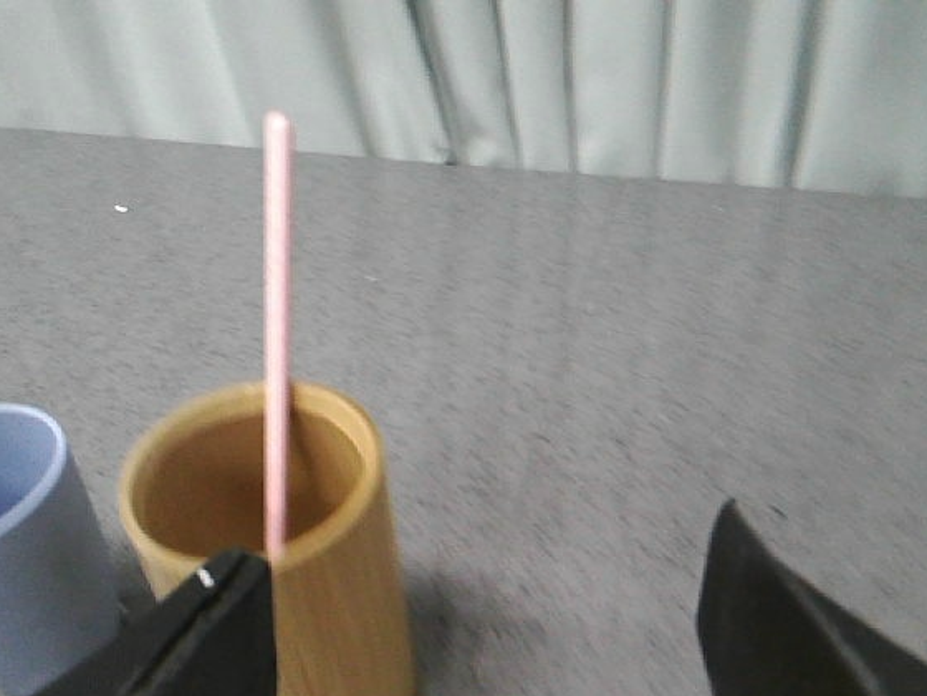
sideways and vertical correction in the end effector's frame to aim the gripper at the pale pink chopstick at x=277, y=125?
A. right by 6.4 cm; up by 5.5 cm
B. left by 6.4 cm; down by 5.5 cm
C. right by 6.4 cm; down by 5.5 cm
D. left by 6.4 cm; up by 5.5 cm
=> D
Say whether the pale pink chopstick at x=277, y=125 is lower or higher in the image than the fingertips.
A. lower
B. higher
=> B
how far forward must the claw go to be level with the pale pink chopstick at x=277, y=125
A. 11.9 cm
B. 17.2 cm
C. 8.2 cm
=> B
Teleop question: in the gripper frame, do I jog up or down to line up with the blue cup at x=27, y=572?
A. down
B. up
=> A
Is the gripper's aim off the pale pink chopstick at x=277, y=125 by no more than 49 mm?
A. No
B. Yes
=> A
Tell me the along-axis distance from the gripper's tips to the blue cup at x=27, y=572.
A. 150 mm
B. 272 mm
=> A
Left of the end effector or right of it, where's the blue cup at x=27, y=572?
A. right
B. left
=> B
